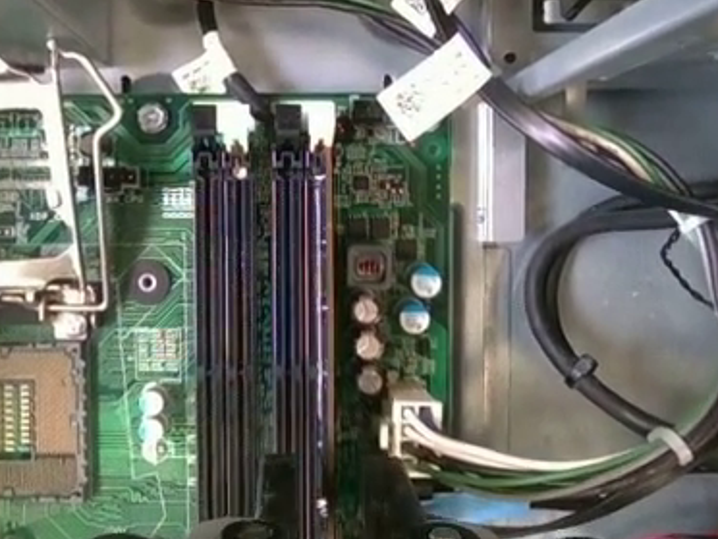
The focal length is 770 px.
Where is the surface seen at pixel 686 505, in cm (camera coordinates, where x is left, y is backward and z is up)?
(-9.3, -22.9, -6.7)

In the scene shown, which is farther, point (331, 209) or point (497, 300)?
point (497, 300)

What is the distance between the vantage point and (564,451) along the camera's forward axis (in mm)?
229

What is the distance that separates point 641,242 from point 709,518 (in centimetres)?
8.1

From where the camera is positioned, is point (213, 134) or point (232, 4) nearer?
point (213, 134)

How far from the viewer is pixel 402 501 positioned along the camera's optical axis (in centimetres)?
13.8

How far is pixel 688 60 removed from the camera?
0.570 feet

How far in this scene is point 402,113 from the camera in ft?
0.571

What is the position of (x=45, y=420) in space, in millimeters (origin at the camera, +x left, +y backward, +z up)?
(83, -196, -40)

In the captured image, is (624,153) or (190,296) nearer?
(624,153)

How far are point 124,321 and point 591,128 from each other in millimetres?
127

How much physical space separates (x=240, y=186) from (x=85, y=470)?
8.6 cm

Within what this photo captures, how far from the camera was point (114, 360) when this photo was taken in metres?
0.200

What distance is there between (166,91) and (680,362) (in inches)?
6.52

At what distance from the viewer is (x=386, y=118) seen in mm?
203

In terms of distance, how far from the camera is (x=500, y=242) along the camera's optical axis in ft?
0.715

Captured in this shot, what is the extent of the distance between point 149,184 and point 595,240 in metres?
0.127

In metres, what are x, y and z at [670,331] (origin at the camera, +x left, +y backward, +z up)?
(-0.089, -0.230, -0.018)

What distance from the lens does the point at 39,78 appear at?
0.597ft

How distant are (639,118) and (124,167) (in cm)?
14.0

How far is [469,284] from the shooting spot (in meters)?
0.218
